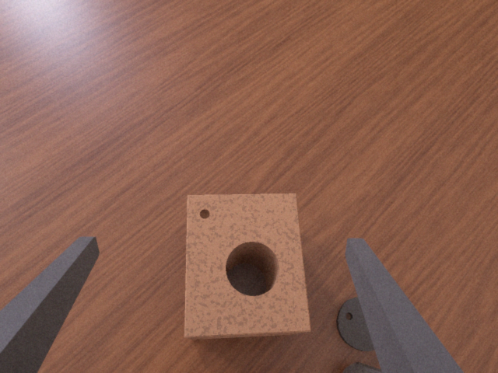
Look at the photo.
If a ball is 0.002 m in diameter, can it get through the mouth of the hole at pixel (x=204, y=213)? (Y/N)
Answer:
Y
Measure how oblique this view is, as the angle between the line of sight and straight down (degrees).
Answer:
24 degrees
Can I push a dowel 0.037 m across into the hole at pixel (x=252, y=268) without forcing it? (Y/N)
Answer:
N
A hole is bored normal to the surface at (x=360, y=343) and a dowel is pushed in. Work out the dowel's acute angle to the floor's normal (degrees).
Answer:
0 degrees
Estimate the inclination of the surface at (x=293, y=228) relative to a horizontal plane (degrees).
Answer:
0 degrees
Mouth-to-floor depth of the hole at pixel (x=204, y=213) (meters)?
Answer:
0.003 m
